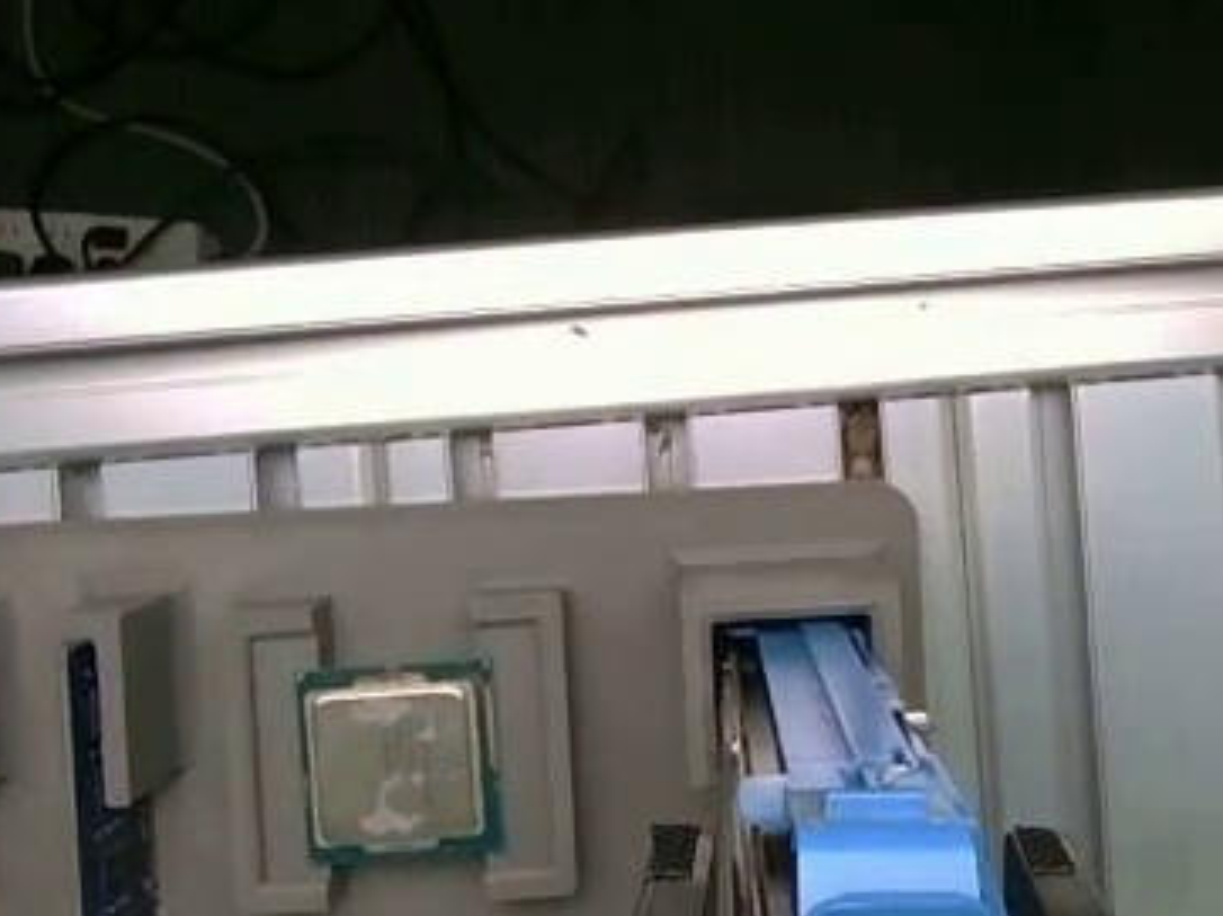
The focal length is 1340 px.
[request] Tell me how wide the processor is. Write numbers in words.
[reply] Thirty-five millimetres.
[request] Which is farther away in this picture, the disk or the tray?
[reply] The tray.
